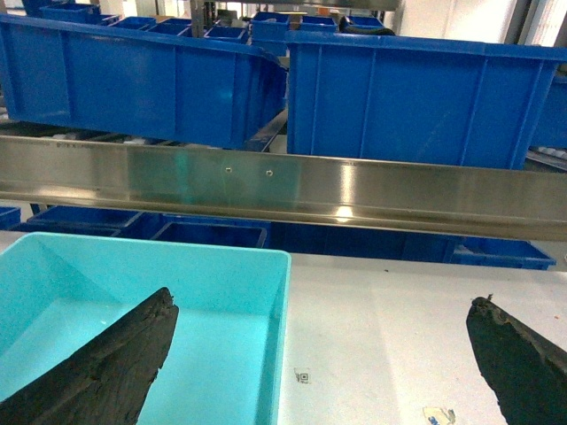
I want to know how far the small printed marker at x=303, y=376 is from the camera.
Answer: 384 mm
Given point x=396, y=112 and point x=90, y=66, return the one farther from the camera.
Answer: point x=90, y=66
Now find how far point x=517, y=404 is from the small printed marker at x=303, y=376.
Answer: 332 mm
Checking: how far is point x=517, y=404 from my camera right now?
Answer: 80 mm
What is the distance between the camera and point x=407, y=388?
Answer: 380 mm
